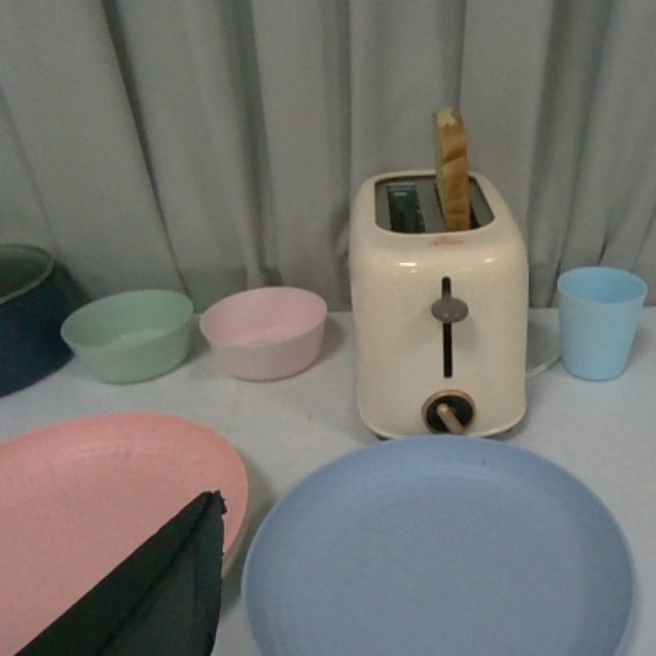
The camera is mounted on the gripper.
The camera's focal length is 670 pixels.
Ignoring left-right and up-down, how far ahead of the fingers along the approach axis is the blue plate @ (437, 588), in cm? 19.9
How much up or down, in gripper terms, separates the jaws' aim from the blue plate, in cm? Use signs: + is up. -25.8
